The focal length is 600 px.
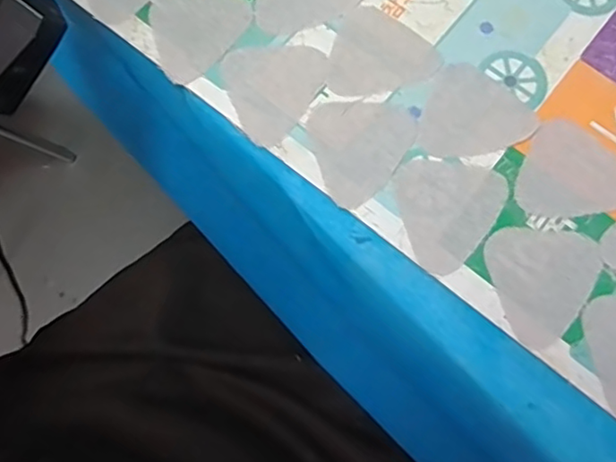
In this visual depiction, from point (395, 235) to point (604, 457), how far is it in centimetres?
14.6

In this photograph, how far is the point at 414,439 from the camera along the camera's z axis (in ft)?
1.263

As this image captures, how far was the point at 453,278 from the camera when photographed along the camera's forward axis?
1.024 feet

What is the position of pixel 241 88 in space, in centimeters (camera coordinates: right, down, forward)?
(-3.8, -8.1, 33.9)

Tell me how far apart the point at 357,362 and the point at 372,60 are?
0.610ft

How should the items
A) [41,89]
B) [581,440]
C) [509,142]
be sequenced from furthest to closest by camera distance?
[41,89] > [509,142] > [581,440]

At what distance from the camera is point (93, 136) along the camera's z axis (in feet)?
3.680

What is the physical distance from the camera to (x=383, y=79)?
1.132ft

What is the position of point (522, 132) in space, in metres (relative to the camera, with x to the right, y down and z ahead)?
(0.119, -0.055, 0.337)

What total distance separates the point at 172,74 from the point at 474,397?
0.786 feet

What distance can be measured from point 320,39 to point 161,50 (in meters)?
0.092

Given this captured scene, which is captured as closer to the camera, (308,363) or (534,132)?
(534,132)

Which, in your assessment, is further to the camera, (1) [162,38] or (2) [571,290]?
(1) [162,38]

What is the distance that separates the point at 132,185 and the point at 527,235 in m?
0.949

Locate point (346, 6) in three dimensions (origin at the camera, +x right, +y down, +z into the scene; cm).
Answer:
(2.3, -13.3, 35.8)

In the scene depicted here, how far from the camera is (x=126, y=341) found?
1.428ft

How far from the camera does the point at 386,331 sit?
0.339 m

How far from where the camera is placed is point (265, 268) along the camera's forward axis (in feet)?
1.335

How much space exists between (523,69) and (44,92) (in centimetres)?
95.6

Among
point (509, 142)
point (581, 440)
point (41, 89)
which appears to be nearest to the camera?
point (581, 440)

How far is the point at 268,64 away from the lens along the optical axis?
0.345 meters

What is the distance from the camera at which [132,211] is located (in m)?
1.163

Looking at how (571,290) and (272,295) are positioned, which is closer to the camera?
(571,290)
